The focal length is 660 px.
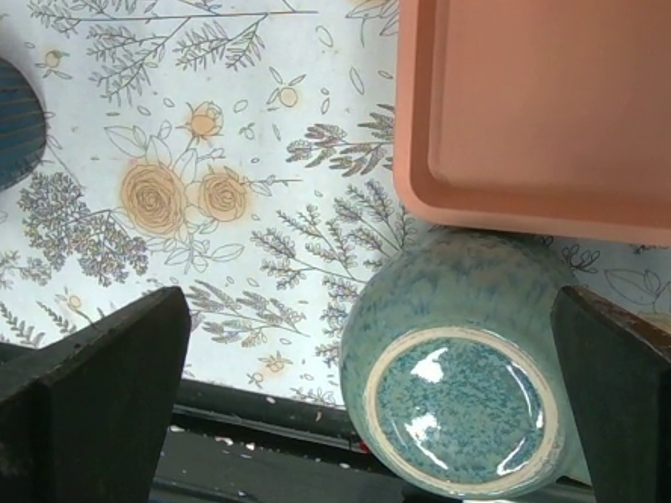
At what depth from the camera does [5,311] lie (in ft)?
1.37

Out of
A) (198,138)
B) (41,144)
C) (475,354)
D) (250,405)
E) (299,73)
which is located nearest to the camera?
(475,354)

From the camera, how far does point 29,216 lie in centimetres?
38.4

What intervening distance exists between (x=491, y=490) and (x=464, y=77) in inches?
6.39

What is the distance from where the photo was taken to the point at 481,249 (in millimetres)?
246

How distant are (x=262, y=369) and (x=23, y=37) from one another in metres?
0.22

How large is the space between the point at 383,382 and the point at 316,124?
12.9 centimetres

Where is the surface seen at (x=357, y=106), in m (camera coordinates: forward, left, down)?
(0.299, -0.010, -0.067)

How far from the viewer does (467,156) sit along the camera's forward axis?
275 mm

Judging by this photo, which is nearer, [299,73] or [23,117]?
[299,73]

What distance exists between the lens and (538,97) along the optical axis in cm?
25.7

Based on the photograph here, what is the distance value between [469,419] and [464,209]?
0.08 metres

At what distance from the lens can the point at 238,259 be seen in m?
0.35

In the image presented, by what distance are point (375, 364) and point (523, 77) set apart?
12.8 centimetres

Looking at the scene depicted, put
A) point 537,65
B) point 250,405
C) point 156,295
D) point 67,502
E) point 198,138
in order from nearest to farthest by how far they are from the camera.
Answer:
point 67,502
point 156,295
point 537,65
point 198,138
point 250,405

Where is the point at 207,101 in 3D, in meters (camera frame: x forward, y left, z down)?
(0.323, 0.062, -0.074)

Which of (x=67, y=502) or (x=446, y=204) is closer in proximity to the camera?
(x=67, y=502)

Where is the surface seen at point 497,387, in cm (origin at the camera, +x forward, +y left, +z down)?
(23.3, -5.8, 4.9)

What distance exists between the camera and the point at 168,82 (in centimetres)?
32.6

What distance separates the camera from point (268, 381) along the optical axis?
1.219 ft

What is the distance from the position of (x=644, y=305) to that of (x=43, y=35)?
325 mm

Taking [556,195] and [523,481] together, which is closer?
[523,481]

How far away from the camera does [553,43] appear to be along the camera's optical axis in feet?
0.82
